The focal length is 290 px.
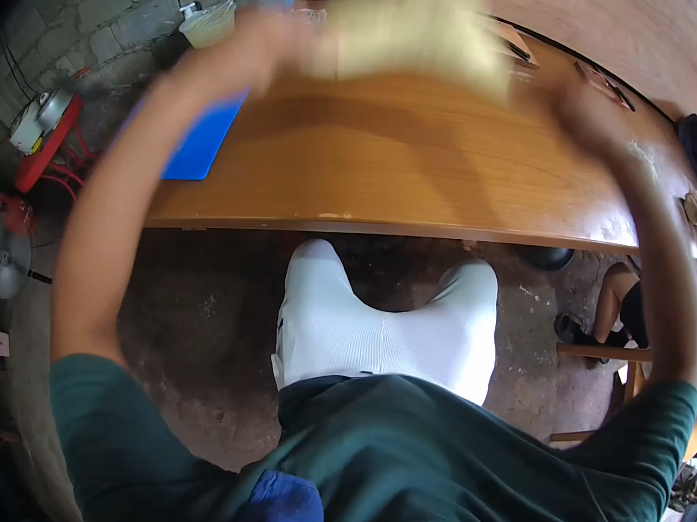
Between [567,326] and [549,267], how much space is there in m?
0.312

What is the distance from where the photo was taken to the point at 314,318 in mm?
574

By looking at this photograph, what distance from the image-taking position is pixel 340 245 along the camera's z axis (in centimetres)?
113.8

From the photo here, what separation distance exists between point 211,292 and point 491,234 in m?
1.140

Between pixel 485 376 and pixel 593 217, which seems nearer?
pixel 593 217

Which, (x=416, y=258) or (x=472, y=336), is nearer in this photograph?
(x=472, y=336)

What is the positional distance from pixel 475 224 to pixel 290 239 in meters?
0.850

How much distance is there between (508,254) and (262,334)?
114.7cm

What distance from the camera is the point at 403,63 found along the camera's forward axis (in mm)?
270

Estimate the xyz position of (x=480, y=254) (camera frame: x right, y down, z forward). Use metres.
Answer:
(0.590, -0.028, 1.181)

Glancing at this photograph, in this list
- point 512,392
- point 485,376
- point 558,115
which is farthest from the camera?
point 512,392

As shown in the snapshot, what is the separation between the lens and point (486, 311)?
581mm

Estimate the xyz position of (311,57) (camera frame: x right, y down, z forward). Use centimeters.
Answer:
(-4.3, -20.9, 23.6)

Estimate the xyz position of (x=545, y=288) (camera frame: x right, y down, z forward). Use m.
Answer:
(0.940, 0.137, 1.127)

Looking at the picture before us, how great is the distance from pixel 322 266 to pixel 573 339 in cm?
126.3

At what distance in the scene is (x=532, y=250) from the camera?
1170 millimetres

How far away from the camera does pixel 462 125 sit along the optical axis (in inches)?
16.47

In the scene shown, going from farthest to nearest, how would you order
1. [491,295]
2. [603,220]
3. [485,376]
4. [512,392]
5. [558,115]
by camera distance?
[512,392] > [491,295] > [485,376] > [603,220] > [558,115]

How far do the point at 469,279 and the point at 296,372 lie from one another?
429 mm

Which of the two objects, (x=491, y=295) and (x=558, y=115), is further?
(x=491, y=295)

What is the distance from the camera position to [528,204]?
400 mm

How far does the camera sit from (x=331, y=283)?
64.3 cm

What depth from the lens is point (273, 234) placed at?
1.108 m
